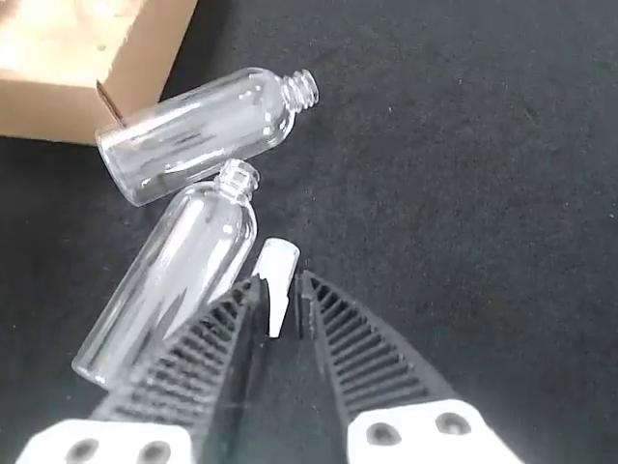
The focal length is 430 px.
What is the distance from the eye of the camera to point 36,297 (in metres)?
0.214

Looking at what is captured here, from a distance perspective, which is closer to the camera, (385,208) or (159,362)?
(159,362)

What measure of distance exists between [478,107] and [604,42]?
3.88 inches

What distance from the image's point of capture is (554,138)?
0.781 ft

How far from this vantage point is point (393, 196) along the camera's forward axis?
0.747 ft

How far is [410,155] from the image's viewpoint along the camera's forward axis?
0.238 metres

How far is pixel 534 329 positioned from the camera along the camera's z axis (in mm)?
196

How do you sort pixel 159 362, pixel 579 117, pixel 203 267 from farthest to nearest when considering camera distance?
pixel 579 117 → pixel 203 267 → pixel 159 362

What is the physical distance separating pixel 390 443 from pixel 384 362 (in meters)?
0.022

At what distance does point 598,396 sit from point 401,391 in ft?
0.457

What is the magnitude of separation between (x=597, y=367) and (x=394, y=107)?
0.164 meters

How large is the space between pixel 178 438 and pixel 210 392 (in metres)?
0.016

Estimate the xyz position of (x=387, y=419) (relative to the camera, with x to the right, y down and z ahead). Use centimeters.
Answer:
(1.3, 3.5, 8.1)

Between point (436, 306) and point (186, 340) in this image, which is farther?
point (436, 306)

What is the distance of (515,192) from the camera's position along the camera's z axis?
0.739 ft

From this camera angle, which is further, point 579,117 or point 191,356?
point 579,117

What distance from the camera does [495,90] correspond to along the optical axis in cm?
25.5

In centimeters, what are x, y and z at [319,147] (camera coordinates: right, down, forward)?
(0.1, -4.8, 24.3)

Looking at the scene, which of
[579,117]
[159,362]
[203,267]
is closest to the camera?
[159,362]

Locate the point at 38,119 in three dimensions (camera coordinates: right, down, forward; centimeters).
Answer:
(-14.9, -6.0, 23.3)

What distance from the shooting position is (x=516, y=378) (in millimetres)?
187

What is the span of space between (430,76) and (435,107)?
2.4 cm

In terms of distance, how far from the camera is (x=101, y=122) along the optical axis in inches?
8.90
